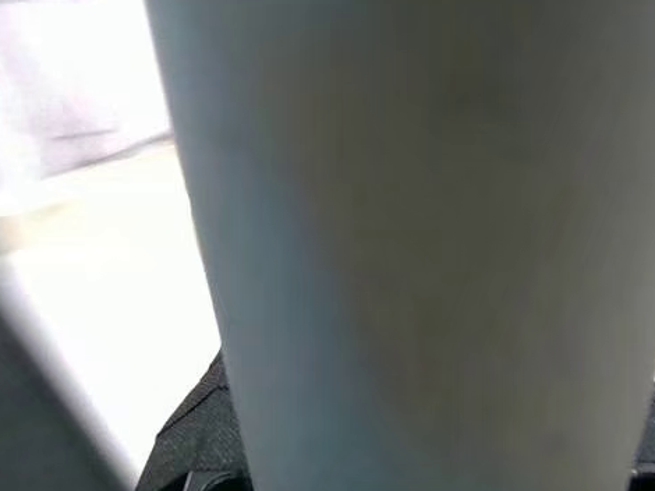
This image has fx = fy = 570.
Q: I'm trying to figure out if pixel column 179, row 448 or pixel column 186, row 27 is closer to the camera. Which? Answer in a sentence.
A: I'd say pixel column 186, row 27.
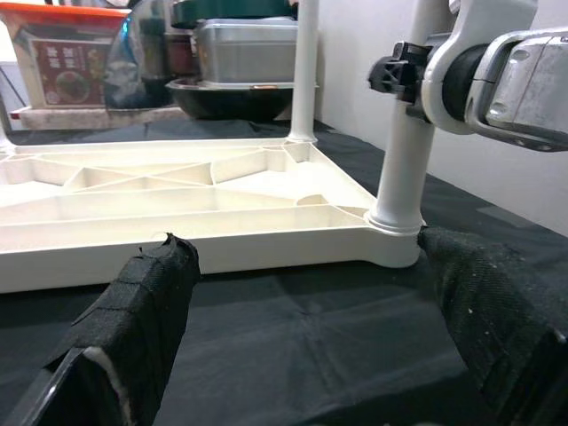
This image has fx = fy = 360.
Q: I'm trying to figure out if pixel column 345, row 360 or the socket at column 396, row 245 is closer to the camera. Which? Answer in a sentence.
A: I'd say pixel column 345, row 360.
